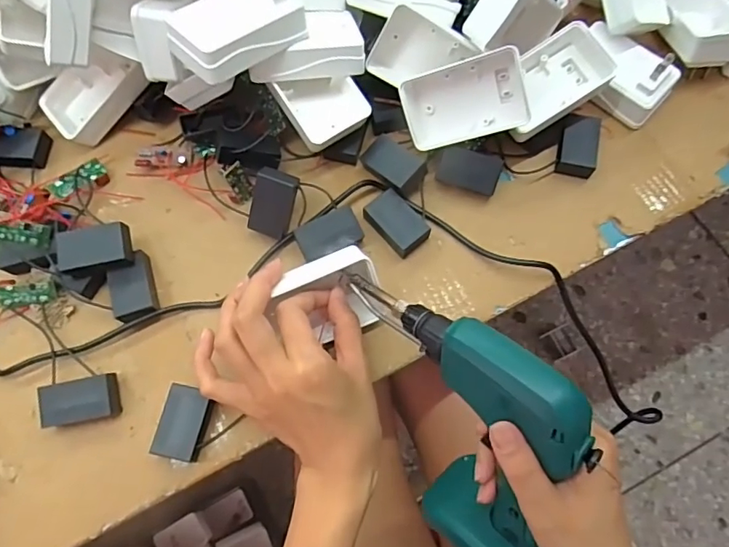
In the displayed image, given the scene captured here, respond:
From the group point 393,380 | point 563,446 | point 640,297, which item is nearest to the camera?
point 563,446

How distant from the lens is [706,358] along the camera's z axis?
1.103 m

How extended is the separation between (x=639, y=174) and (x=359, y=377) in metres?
0.287

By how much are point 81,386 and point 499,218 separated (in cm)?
33.3

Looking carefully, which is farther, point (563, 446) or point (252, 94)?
point (252, 94)

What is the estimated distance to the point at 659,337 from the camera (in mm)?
1114

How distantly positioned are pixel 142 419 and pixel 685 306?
3.746ft

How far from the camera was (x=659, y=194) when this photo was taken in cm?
42.5

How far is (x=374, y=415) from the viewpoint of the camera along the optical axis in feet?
1.141

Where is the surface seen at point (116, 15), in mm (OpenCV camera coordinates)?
(-175, -182, 370)

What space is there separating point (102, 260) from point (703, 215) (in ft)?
4.187

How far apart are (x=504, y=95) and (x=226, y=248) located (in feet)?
0.804

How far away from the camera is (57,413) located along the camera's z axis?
35.6cm

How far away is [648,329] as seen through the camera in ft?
3.684

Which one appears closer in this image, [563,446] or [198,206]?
[563,446]

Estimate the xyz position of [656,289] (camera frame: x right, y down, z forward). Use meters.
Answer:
(0.642, 0.036, 1.152)

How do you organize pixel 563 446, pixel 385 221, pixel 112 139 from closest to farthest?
pixel 563 446 < pixel 385 221 < pixel 112 139

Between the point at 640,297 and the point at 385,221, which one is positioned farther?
the point at 640,297

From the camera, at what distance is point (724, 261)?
1.154m

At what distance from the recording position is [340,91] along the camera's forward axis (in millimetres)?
427

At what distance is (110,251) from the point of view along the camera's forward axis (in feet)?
1.231

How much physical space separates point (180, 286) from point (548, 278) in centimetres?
28.3

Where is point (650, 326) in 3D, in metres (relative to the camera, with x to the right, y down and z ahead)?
(0.614, 0.113, 1.125)
